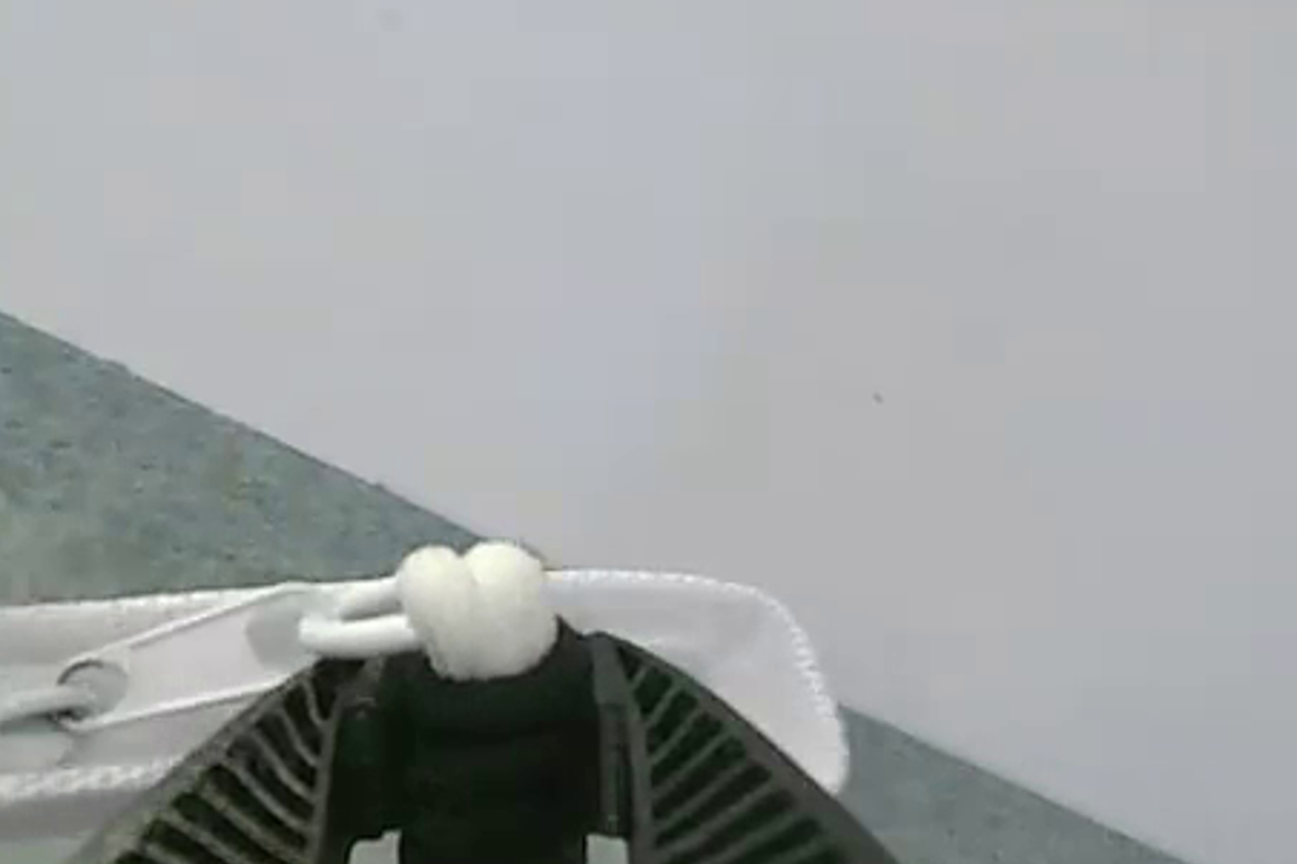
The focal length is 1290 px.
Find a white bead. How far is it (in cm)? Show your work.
Pixel: (474, 607)
Opposite edges: (410, 615), (550, 607)
Size in the image = sqrt((550 - 410)^2 + (615 - 607)^2) = 140 px
True size: about 1.4 cm
Distance from the camera = focal length * true size / size in the image = 1290 * 1.4 / 140 = 12.9 cm
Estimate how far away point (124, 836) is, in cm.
9.4
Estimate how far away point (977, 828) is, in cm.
51.3
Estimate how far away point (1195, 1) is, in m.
0.400
